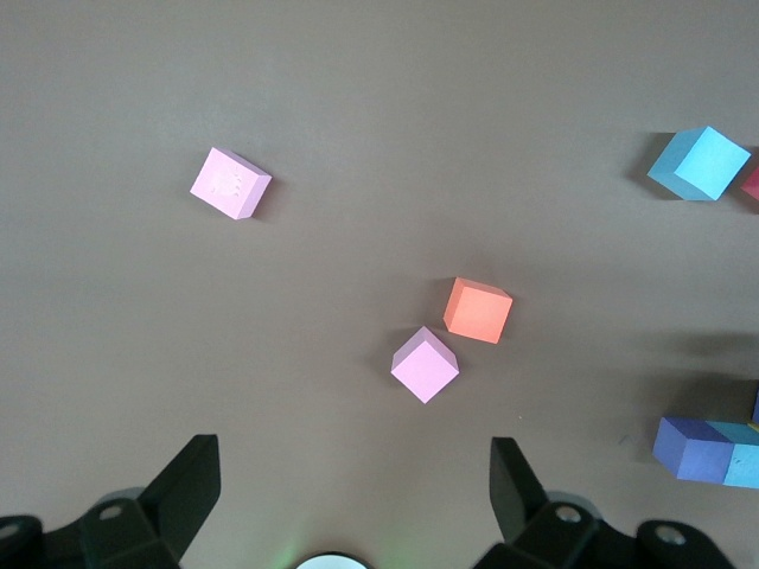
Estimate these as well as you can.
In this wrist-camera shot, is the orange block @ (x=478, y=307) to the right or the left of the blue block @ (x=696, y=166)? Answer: left
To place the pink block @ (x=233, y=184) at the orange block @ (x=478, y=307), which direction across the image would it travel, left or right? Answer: right
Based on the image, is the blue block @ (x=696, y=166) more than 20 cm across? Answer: no
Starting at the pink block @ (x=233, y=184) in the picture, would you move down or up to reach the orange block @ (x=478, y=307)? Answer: down
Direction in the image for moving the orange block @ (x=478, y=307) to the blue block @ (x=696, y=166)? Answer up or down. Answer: up
